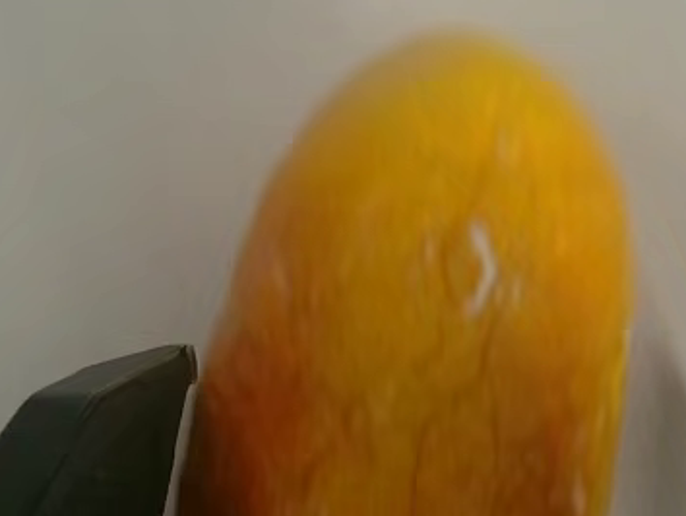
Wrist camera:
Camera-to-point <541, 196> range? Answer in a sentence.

Relative to the camera, point <541, 196> sits at a depth of 8.0 cm.

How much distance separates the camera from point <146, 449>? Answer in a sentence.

In this image, the depth of point <146, 449> is roughly 7.4 cm.

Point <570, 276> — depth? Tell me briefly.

The camera depth at point <570, 276> is 7.9 cm.

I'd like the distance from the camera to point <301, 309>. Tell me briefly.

The range from the camera to point <301, 309> is 7.4 cm.

